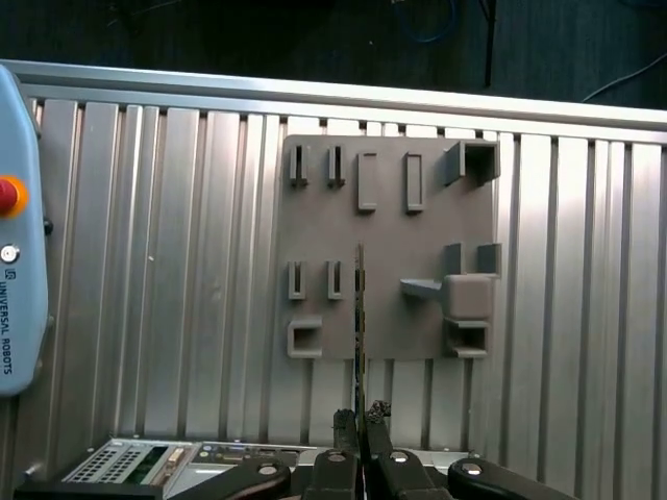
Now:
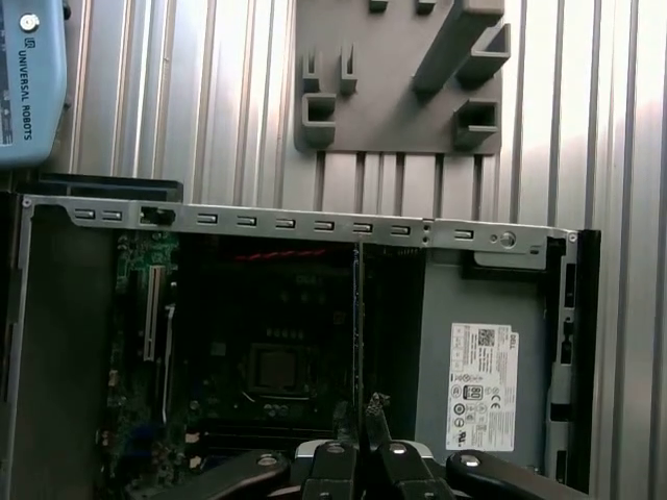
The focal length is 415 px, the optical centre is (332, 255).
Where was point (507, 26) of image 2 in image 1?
[497, 247]
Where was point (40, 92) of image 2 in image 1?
[20, 325]
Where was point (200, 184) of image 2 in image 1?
[186, 394]
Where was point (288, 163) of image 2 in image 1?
[274, 370]
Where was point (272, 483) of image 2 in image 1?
on the gripper
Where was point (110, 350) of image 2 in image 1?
out of view
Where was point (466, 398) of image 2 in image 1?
out of view
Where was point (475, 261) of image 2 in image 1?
out of view
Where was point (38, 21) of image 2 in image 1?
[18, 250]
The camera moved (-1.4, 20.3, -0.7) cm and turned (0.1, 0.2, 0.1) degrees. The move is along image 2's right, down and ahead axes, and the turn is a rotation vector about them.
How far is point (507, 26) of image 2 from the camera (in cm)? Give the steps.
Match in image 1: (497, 247)
Lens distortion: small
Without the rotation = (497, 247) rotated by (-0.1, -0.2, -0.1) degrees = (495, 247)
Parallax in y = 247 - 26 = 221 px
Pixels from centre = 247 - 255 = -8 px
Depth = (focal length * move down - pixels from centre * move ahead) / parallax = (415 * 20.3 - (-8) * (-0.7)) / 221 = (8424.5 - 5.6) / 221 = 8418.9 / 221 = 38.1 cm
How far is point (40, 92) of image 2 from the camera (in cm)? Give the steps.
Match in image 1: (20, 325)
Lens distortion: small
Without the rotation = (20, 325) rotated by (-0.1, -0.2, -0.1) degrees = (18, 326)
Parallax in y = 326 - 92 = 234 px
Pixels from centre = 326 - 255 = 71 px
Depth = (focal length * move down - pixels from centre * move ahead) / parallax = (415 * 20.3 - 71 * (-0.7)) / 234 = (8424.5 - (-49.7)) / 234 = 8474.2 / 234 = 36.2 cm
